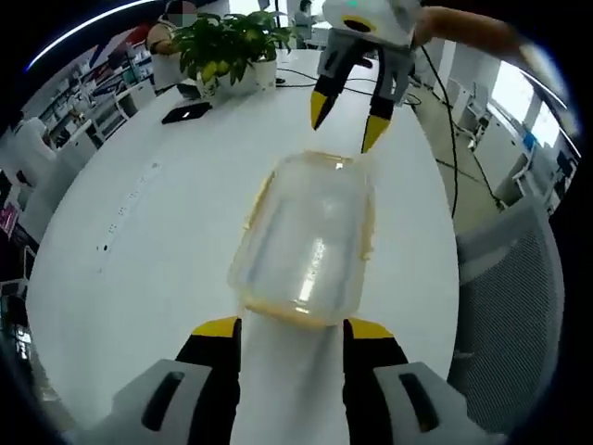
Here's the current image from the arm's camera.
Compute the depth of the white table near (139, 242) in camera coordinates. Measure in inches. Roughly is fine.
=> Approximately 10 in.
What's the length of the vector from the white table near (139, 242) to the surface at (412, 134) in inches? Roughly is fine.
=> Approximately 24 in.
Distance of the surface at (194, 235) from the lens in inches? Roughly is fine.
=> Approximately 10 in.
